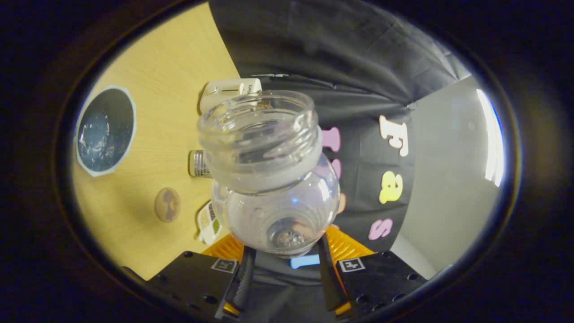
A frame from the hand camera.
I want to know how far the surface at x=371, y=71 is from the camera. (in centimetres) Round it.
69 cm
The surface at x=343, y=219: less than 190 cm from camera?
yes
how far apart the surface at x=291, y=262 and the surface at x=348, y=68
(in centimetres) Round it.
151 cm
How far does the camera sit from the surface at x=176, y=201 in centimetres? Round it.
26 cm
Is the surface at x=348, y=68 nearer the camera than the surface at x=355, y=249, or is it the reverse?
the surface at x=355, y=249
